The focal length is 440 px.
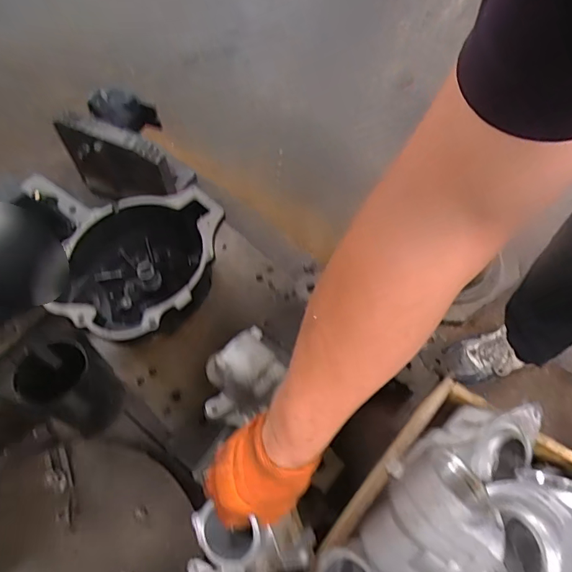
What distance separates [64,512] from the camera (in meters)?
0.74

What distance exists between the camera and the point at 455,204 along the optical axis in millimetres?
247

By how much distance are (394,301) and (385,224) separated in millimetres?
55

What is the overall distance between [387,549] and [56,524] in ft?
1.99

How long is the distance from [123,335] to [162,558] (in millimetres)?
368

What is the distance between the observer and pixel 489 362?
3.151 feet

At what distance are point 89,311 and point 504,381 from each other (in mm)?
893

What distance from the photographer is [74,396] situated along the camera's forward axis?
0.71 metres

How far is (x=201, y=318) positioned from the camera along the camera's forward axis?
0.92m

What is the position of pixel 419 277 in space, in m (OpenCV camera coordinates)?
(0.086, -0.005, 0.281)

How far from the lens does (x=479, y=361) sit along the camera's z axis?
0.97 m

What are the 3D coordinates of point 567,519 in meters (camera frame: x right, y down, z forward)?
(0.249, 0.207, 0.386)

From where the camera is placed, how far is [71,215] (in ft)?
3.65

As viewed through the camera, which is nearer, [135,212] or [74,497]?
[74,497]

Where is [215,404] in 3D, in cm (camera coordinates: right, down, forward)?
(-9.7, 16.3, 60.3)

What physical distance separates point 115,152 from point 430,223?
3.131 feet

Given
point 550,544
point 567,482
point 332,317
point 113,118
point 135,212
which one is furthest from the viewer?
point 113,118

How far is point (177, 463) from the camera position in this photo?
0.79 metres

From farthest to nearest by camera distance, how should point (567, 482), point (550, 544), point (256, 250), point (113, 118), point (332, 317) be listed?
point (113, 118)
point (256, 250)
point (567, 482)
point (550, 544)
point (332, 317)

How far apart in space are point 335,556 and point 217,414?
0.796ft

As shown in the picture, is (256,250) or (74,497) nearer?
(74,497)

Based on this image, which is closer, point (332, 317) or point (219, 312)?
point (332, 317)

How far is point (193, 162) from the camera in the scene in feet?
4.59
